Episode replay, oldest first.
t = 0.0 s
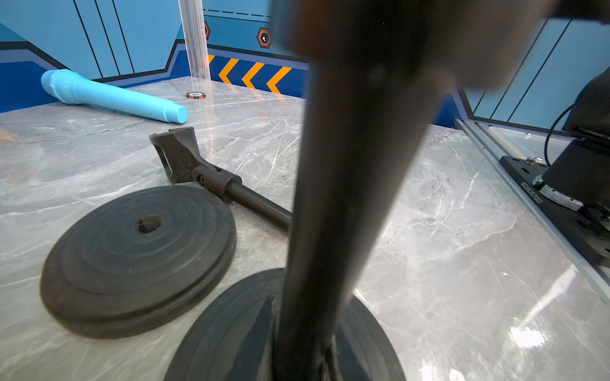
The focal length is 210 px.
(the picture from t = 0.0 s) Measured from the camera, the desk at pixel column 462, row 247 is 0.19 meters away.
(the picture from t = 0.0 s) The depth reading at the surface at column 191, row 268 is 0.13 meters.
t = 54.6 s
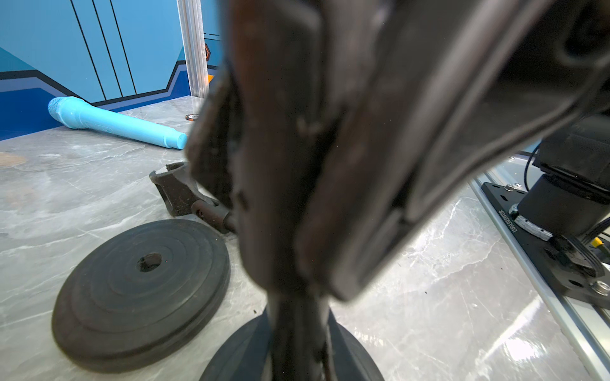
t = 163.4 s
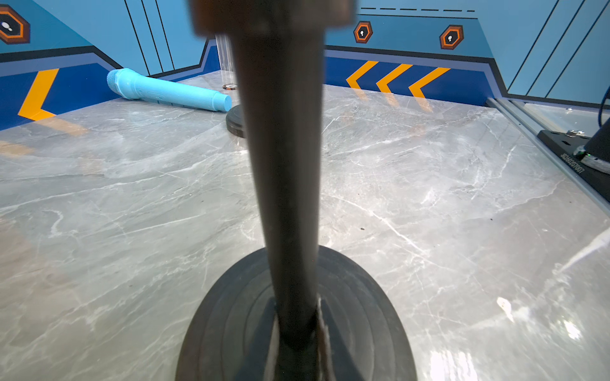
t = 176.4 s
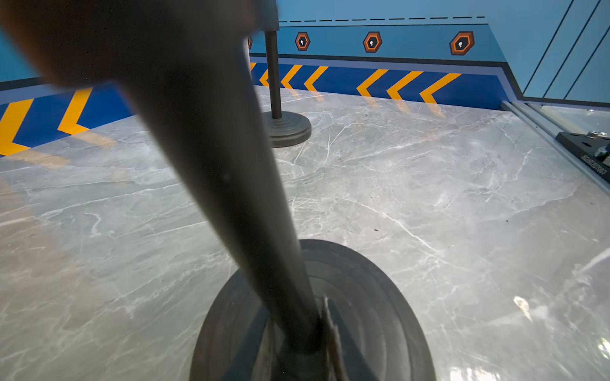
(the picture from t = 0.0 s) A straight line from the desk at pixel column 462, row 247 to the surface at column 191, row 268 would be 0.22 meters long.
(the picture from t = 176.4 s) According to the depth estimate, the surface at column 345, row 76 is 0.62 meters from the camera.
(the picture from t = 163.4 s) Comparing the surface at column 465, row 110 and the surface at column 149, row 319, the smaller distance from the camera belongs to the surface at column 149, row 319.
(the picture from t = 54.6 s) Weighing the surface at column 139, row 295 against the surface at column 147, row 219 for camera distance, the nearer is the surface at column 139, row 295.
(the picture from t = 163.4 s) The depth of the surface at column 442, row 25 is 0.47 meters.
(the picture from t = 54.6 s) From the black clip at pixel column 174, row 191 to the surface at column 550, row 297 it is 0.38 meters.
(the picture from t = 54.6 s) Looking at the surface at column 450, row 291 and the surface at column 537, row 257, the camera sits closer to the surface at column 450, row 291.
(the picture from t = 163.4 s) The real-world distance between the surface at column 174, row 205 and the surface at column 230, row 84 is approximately 0.42 meters.
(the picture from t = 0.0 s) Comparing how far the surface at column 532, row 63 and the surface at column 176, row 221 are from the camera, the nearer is the surface at column 176, row 221.
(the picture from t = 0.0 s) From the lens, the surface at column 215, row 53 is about 0.65 meters away.
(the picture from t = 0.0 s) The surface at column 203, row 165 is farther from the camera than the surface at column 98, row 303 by 0.09 meters.
